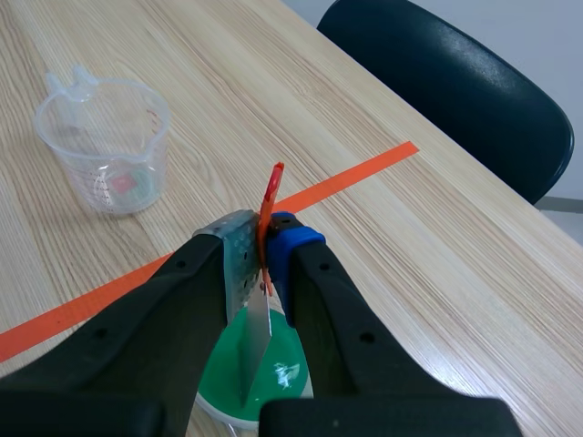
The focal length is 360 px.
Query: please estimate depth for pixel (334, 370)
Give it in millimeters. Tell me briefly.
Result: 67mm from the camera.
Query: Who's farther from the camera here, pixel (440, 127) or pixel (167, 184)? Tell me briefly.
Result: Looks like pixel (440, 127).
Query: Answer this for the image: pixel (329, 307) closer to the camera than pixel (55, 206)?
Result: Yes
